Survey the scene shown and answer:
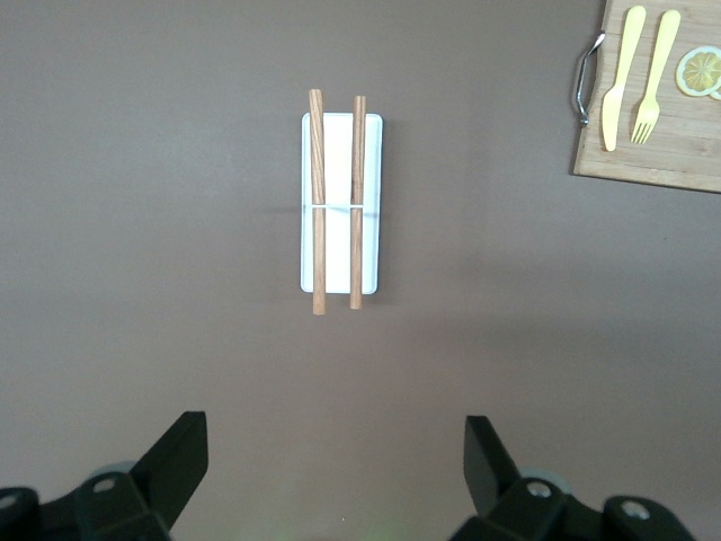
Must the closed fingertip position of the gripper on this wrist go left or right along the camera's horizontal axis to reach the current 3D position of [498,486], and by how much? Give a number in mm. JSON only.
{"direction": "right", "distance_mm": 46}

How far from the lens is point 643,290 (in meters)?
0.611

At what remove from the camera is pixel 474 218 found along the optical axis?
0.600 metres

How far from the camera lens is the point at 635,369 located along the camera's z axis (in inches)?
24.78

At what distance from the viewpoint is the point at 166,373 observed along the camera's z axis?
0.641 m

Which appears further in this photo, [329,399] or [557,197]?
[329,399]

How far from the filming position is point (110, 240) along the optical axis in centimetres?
61.2

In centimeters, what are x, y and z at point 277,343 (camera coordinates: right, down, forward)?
(-12.5, 9.8, 63.2)

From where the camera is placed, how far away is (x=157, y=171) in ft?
1.955

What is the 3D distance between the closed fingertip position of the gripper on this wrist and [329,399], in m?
0.497

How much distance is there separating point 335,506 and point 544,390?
1.194ft

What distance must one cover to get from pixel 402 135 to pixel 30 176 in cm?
51.5

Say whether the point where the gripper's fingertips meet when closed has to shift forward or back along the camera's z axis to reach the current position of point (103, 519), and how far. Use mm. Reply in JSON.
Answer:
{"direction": "back", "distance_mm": 68}

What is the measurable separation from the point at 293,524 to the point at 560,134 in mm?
694

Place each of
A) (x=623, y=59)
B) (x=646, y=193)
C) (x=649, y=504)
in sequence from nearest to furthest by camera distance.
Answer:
(x=649, y=504), (x=623, y=59), (x=646, y=193)

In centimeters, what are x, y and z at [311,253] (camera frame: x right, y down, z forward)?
(-7.1, -3.0, 59.4)

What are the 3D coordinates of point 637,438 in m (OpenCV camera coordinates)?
(0.408, 0.244, 0.646)

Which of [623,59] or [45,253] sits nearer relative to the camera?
[623,59]

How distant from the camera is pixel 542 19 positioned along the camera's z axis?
558 mm

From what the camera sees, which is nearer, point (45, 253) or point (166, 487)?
point (166, 487)

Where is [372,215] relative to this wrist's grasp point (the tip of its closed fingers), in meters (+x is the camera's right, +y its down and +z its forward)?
(0.022, -0.142, 0.426)

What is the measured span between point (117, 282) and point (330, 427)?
0.374 meters

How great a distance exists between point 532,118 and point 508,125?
1.27 inches

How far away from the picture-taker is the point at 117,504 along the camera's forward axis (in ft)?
0.330

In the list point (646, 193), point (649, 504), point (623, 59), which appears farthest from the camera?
point (646, 193)

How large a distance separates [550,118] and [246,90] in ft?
1.333

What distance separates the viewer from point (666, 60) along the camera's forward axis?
1.797 feet
